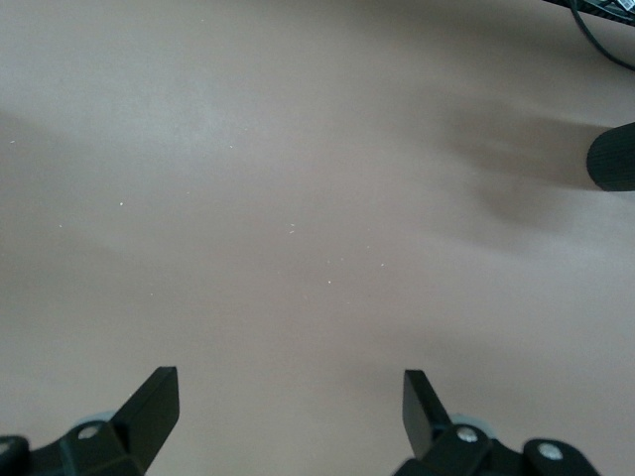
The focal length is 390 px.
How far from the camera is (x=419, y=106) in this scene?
573mm

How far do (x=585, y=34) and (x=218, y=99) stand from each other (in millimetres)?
551

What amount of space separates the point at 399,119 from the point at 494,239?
9.25 inches

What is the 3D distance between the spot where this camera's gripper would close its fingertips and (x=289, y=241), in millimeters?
434

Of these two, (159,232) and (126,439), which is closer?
(126,439)

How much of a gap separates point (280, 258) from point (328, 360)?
0.592ft

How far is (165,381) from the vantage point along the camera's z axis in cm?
13.7

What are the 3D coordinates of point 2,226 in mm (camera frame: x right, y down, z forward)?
(-495, -20, 593)

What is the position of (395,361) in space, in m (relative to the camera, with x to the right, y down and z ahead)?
(0.120, 0.194, 0.609)

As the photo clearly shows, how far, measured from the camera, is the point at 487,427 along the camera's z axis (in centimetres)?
61.7

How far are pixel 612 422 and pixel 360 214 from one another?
1.738ft

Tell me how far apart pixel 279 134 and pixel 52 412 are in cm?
58.1

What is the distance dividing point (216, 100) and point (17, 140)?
0.313 meters

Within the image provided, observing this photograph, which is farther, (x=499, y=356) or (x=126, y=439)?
(x=499, y=356)

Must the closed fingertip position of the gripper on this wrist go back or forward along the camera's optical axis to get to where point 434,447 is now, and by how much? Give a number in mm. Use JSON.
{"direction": "back", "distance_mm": 62}

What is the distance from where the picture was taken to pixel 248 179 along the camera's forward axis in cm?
58.4

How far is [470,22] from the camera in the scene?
56.1 centimetres

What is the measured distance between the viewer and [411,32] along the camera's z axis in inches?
22.17

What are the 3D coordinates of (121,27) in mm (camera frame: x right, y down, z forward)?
(-295, -316, 565)

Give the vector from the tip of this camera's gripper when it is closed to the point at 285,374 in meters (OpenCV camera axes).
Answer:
(-0.045, 0.156, 0.448)

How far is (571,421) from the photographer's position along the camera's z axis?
61.5 cm

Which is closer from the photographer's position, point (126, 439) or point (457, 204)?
point (126, 439)

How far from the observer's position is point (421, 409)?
4.72 inches

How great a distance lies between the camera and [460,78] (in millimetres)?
568

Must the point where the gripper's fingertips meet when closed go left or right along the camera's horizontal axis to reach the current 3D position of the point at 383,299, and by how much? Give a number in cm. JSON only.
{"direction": "right", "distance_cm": 11.0}
